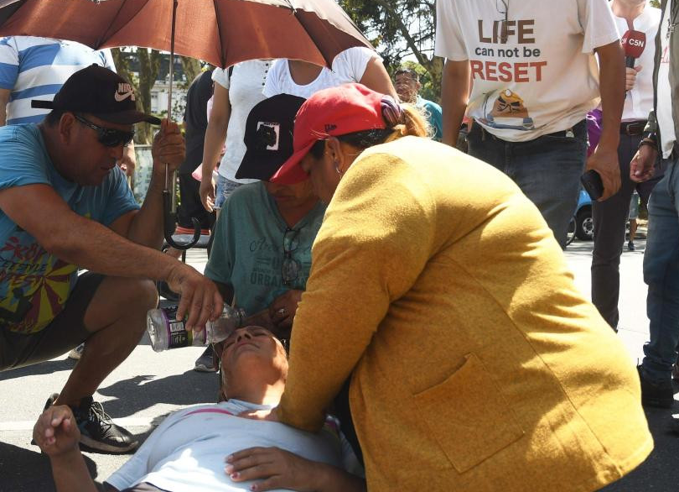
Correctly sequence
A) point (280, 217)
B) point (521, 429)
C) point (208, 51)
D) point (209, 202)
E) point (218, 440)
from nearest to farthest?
point (521, 429) → point (218, 440) → point (280, 217) → point (208, 51) → point (209, 202)

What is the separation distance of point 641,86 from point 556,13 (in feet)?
5.77

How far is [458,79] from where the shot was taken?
4648 millimetres

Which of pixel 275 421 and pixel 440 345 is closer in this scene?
pixel 440 345

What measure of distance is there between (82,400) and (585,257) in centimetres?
981

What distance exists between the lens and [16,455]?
387cm

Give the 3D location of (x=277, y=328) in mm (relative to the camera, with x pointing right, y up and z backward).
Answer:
(-214, -286, -3475)

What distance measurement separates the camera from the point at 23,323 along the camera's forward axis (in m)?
3.72

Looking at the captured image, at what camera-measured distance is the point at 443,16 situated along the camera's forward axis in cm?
450

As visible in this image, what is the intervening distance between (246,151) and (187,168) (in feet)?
9.85

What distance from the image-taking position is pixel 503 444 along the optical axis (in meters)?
2.09

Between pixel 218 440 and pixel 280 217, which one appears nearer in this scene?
pixel 218 440

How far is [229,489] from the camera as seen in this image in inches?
93.2

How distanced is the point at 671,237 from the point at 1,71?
134 inches

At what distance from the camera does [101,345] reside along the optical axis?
3.80 meters

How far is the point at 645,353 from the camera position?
4.69 m

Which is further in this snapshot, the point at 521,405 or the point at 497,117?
the point at 497,117

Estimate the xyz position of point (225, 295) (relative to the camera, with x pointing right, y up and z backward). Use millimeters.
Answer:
(-415, -182, -3656)

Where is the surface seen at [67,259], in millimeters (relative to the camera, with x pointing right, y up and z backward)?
(-902, -46, -3306)

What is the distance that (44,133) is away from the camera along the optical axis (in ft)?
11.9

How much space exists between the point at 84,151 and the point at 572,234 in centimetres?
1101

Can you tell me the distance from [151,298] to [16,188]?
741mm

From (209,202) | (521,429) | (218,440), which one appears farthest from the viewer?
(209,202)
